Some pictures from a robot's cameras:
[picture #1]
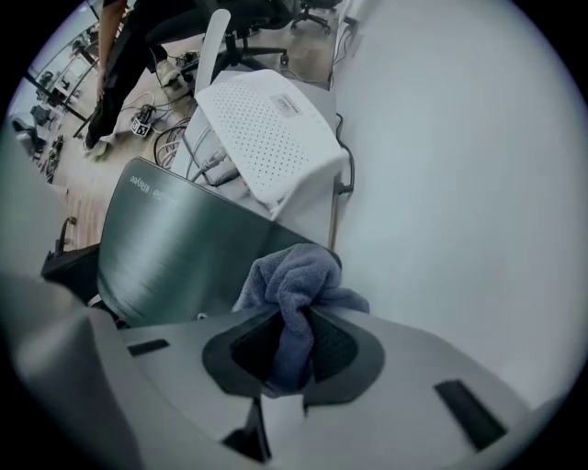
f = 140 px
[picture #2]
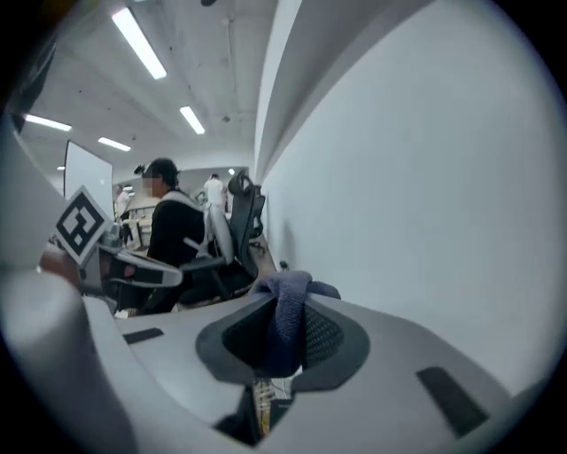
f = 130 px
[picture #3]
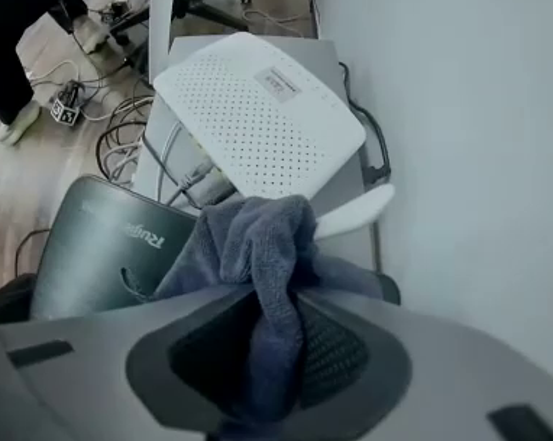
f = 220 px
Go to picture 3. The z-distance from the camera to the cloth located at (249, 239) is 10.0 cm.
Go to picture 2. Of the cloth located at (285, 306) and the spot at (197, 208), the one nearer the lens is the cloth located at (285, 306).
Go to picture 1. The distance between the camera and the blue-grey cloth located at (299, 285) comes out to 9.1 cm.
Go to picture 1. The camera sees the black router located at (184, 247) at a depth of 9.9 cm.
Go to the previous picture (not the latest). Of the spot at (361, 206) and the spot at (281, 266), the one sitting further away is the spot at (281, 266).
